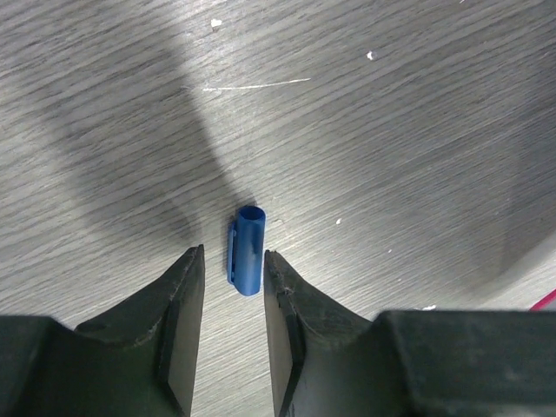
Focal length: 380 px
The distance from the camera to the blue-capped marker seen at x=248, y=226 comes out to 15 centimeters.
